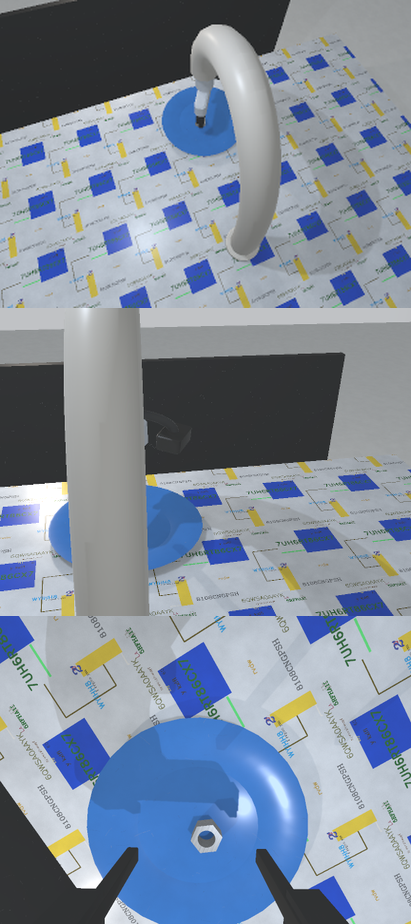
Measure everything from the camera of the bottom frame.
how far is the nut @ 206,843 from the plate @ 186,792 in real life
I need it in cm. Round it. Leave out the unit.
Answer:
7
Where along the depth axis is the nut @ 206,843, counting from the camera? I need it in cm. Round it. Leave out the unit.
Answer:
18
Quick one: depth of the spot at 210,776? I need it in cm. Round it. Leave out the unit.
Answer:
18
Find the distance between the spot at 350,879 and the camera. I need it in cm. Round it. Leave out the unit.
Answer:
20
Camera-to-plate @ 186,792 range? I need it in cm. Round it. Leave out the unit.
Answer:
19
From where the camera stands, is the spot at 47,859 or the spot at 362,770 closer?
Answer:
spot at 362,770
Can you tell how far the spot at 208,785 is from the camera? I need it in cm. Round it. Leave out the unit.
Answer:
18
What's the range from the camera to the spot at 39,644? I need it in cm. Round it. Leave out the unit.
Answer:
18
